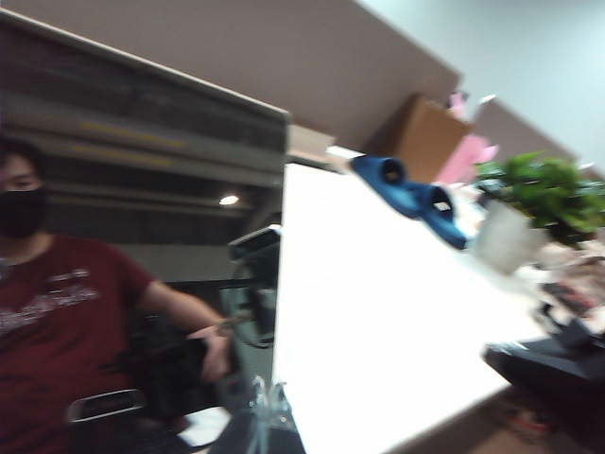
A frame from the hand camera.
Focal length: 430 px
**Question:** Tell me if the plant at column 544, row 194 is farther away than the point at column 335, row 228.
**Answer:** yes

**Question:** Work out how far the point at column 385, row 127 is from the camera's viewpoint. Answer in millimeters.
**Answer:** 1175 millimeters

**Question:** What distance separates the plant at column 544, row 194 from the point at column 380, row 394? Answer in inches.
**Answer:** 25 inches

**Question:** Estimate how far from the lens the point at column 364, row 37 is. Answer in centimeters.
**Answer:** 95 centimeters

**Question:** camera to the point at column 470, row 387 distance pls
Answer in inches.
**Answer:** 20 inches

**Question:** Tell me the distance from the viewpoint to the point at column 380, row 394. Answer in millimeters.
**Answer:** 407 millimeters

